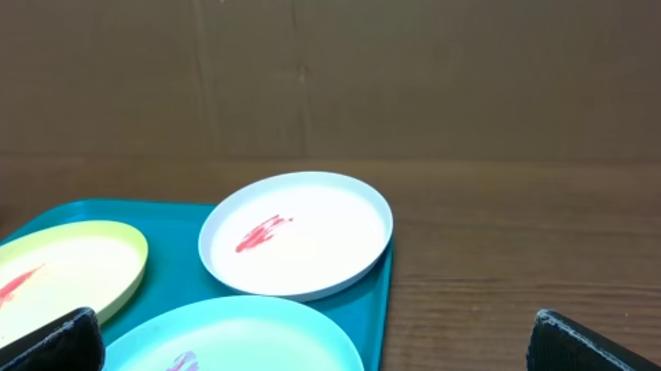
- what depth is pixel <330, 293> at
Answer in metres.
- 0.364m.
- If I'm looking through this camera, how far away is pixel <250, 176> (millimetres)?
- 613mm.
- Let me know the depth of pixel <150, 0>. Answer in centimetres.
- 59.7cm.
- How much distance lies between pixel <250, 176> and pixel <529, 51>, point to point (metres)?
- 0.387m.
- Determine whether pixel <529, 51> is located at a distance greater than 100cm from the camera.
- Nope.
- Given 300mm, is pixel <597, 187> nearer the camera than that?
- Nope.
